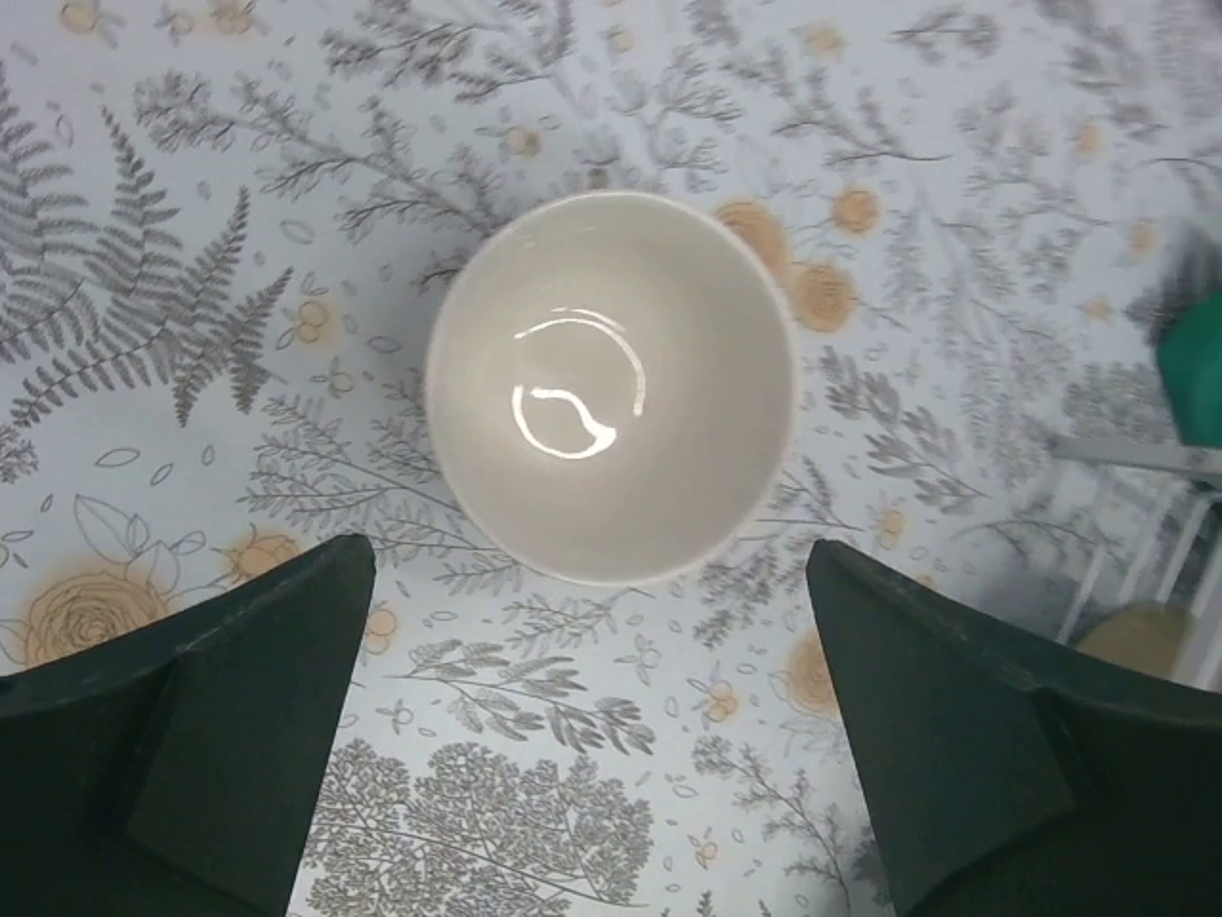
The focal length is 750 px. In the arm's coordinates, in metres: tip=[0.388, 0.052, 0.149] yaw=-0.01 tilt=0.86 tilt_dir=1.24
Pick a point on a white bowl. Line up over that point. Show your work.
White bowl: pixel (613, 373)
Going straight down, the gripper lands at: (500, 507)
Gap right in the image ≈ 0.055 m
Gap up in the image ≈ 0.044 m
Image right, in the arm's axes = (cos(yaw), sin(yaw)) = (cos(-0.01), sin(-0.01)) = (1.000, -0.010)
Image up, in the arm's axes = (-sin(yaw), cos(yaw)) = (0.010, 1.000)
Move = gap right * image right + gap up * image up = 0.055 * (1.000, -0.010) + 0.044 * (0.010, 1.000) = (0.055, 0.043) m
New position = tip + move = (0.388, 0.052) + (0.055, 0.043) = (0.443, 0.095) m
Distance to move = sqrt(0.055^2 + 0.043^2) = 0.070 m
Lined up before the move (within 0.02 m)? 0.070 >= 0.02, so no
